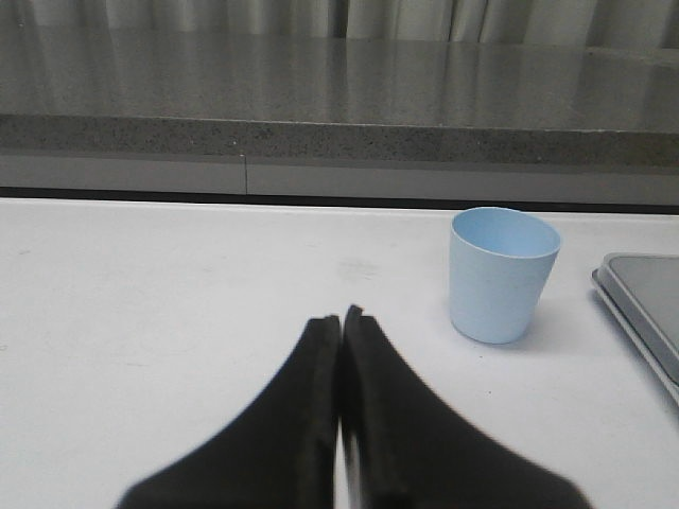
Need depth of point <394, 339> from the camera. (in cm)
38.7 centimetres.
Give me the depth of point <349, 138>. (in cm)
54.6 centimetres.
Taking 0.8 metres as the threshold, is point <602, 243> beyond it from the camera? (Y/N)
N.
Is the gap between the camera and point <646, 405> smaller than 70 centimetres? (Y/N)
Y.
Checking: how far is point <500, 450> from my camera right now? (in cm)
6.7 centimetres.
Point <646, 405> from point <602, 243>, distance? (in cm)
22.6 centimetres.
